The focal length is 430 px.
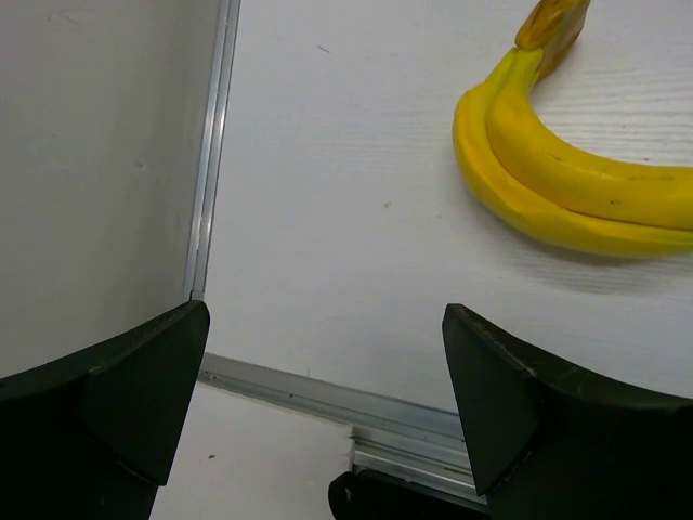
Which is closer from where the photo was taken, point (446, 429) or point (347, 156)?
point (446, 429)

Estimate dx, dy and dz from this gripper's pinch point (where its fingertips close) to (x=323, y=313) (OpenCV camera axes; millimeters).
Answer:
(-6, 20, 168)

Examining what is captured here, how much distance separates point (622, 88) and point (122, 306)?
0.40m

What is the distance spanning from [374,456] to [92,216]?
0.937ft

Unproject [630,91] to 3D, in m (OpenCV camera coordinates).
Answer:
(0.169, -0.100, 0.243)

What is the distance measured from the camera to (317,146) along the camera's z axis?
32.6 cm

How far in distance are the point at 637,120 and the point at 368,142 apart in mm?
164

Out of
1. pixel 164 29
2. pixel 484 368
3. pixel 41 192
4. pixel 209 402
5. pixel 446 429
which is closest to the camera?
pixel 484 368

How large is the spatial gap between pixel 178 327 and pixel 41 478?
0.06m

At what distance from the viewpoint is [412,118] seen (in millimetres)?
296

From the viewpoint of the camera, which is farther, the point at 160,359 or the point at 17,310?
the point at 17,310

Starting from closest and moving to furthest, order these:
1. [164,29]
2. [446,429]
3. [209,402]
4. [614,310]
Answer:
1. [614,310]
2. [446,429]
3. [209,402]
4. [164,29]

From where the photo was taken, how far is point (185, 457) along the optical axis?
0.36 m

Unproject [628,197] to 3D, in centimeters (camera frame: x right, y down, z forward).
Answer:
(12.6, -2.9, 18.2)

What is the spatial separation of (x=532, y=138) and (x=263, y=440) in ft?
0.91

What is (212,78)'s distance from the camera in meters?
0.38

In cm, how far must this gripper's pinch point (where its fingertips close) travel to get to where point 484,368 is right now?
6.1

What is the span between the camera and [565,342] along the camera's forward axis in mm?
251

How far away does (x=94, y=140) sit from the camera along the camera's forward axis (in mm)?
334

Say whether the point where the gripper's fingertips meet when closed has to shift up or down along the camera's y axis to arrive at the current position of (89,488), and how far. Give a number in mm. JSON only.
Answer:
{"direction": "down", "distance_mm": 27}

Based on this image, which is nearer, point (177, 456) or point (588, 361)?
point (588, 361)

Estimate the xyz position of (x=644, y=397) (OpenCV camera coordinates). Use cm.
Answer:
(4.8, 2.1, 6.6)

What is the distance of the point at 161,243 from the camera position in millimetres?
402

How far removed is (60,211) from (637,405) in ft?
1.20

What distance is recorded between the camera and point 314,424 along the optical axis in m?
0.31

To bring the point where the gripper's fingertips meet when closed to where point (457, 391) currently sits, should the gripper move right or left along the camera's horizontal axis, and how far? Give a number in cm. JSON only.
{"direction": "right", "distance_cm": 4.2}

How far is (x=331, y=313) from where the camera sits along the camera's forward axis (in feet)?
1.03
